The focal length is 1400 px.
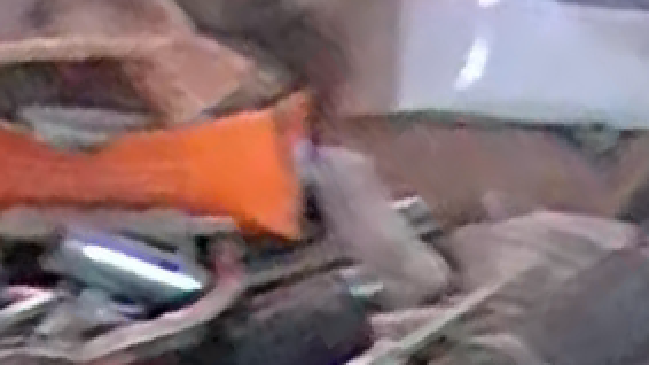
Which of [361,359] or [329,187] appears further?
[329,187]

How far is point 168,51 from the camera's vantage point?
0.686m

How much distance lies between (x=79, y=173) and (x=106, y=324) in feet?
0.244

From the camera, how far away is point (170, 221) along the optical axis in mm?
623

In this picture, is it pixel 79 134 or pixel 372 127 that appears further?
pixel 372 127

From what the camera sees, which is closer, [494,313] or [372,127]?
[494,313]

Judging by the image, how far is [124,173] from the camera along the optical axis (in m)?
0.649

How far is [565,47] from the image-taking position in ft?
2.487

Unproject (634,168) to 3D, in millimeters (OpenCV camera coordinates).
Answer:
(159, -7, 711)

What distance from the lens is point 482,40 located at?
0.756 meters

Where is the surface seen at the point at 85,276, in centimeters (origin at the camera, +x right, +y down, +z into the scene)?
(-10.4, 4.1, 62.5)

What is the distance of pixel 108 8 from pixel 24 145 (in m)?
0.101

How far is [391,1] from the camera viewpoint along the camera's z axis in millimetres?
732

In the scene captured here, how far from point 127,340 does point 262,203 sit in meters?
0.129

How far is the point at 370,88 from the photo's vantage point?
75.0cm

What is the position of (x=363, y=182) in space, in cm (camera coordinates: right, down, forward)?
(2.0, 0.0, 71.1)

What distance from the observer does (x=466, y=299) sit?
0.631 m

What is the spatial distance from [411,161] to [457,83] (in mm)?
67

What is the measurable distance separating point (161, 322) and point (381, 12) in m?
0.223

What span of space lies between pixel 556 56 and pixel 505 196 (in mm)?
101

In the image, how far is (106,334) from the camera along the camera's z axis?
60.0 cm
